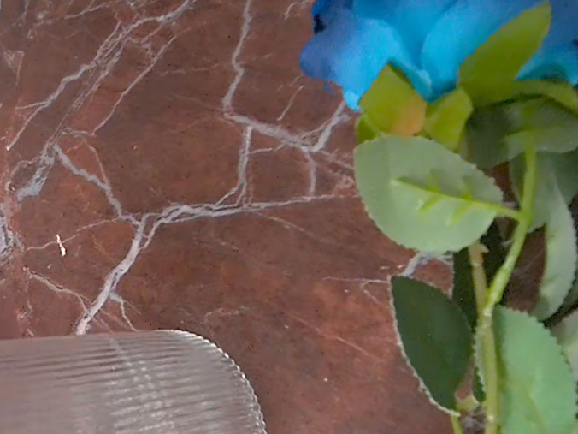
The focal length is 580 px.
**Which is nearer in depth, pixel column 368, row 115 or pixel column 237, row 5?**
Pixel column 368, row 115

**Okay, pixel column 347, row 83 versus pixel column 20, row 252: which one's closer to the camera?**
Pixel column 347, row 83

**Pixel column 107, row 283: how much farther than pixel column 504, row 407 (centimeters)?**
7.9 centimetres

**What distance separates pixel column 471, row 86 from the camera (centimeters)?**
19.3 centimetres

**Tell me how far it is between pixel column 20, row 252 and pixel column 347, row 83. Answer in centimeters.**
19.5 centimetres

